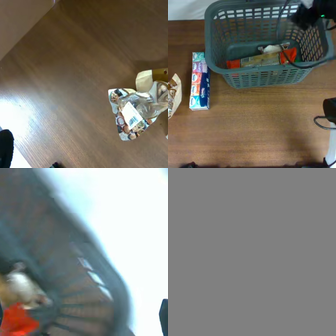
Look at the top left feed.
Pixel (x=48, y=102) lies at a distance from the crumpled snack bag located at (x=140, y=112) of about 0.260 m.
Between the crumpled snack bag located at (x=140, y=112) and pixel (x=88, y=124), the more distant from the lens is pixel (x=88, y=124).
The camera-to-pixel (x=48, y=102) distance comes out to 0.449 m.
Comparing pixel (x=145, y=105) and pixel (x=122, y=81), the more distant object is pixel (x=122, y=81).
